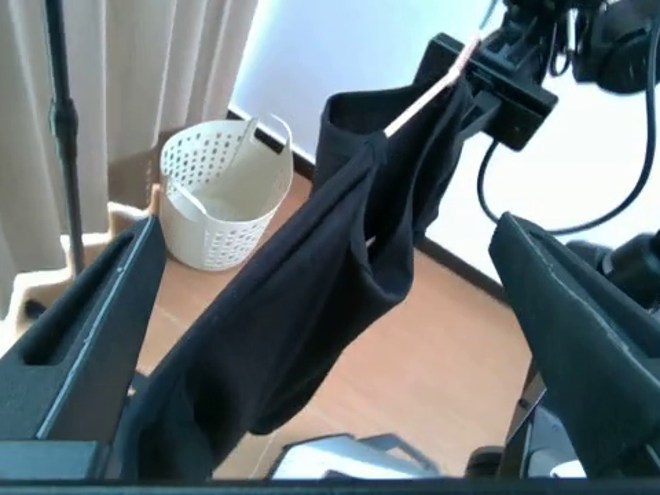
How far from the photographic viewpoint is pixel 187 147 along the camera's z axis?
4.297 feet

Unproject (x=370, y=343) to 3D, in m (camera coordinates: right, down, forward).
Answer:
(0.130, 0.312, 1.473)

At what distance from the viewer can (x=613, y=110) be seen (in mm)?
1245

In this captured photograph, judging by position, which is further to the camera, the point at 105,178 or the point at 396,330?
the point at 396,330

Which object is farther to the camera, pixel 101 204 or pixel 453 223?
pixel 453 223

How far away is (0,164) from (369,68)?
3.575 ft

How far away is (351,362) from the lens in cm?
140.6

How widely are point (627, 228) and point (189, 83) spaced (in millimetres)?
1367

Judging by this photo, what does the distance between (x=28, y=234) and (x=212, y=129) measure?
0.586m

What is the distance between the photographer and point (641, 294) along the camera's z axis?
569 millimetres

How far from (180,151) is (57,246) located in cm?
43.3

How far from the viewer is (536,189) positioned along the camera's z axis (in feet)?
4.793

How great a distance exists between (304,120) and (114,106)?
0.818 meters

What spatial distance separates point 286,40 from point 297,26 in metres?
0.066

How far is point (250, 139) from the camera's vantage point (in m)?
1.392

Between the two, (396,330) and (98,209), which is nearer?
(98,209)

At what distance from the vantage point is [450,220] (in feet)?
5.452

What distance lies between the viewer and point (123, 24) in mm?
848

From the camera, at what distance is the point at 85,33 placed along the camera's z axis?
77.6 cm

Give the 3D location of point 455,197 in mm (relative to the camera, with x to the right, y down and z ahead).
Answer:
(437, -176, 1599)

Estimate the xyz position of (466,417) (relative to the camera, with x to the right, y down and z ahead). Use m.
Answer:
(0.429, 0.537, 1.438)
